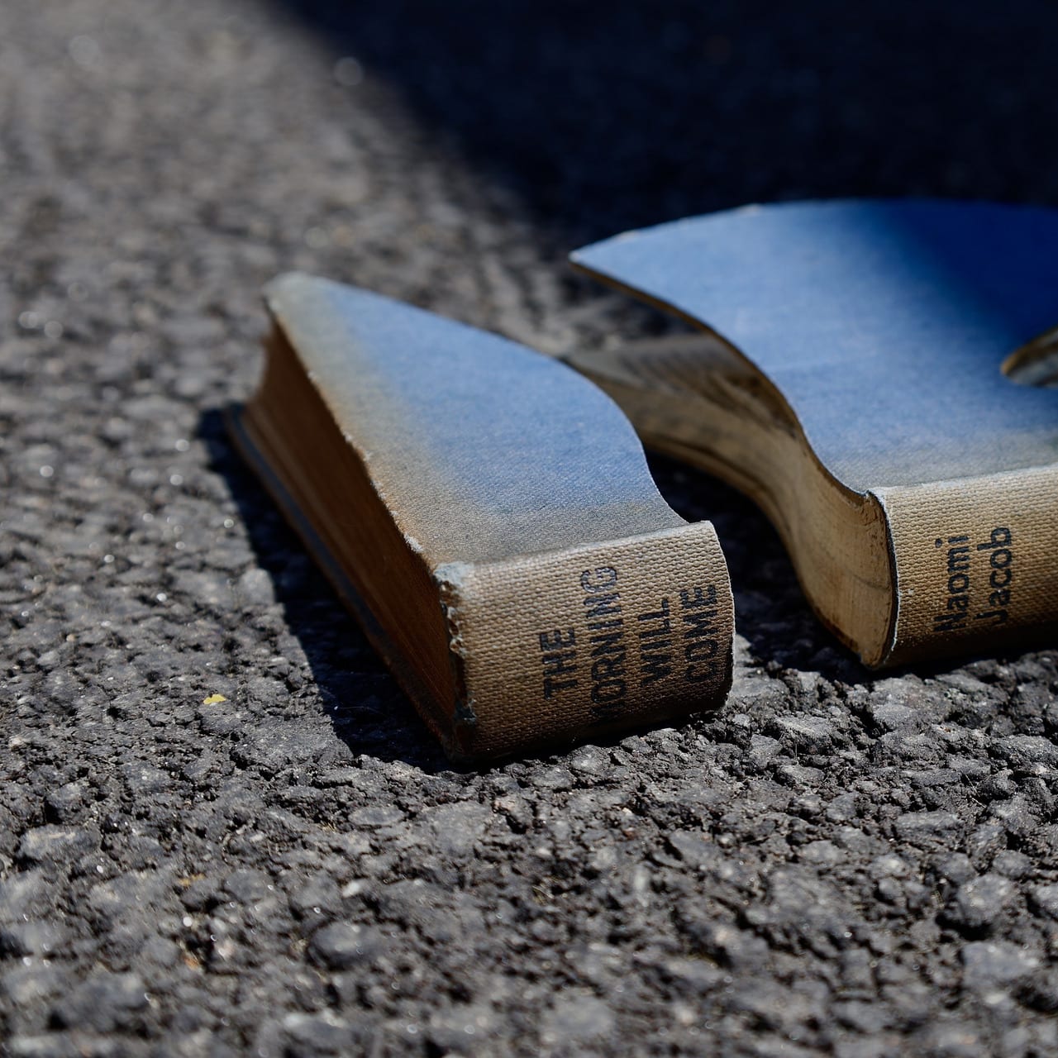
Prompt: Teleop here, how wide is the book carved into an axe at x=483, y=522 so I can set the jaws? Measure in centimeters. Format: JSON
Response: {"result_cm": 6.7}

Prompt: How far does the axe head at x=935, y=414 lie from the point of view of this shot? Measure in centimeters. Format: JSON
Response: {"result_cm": 48.4}

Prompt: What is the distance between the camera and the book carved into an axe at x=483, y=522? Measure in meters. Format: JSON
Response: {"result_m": 0.442}

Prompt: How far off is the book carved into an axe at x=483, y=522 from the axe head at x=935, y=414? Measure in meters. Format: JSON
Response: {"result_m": 0.103}

